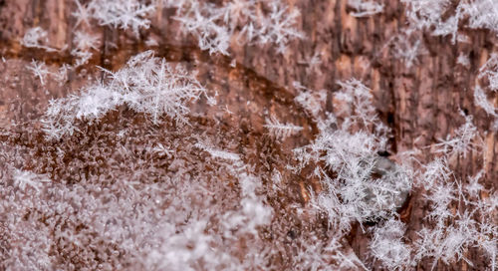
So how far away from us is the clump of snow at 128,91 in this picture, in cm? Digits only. 5.2
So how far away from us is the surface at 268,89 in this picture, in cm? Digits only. 5.4
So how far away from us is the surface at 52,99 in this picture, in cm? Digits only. 5.2
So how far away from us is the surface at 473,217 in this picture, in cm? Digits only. 5.3
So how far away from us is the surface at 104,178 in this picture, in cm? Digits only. 5.0
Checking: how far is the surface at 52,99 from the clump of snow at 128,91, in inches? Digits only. 0.2
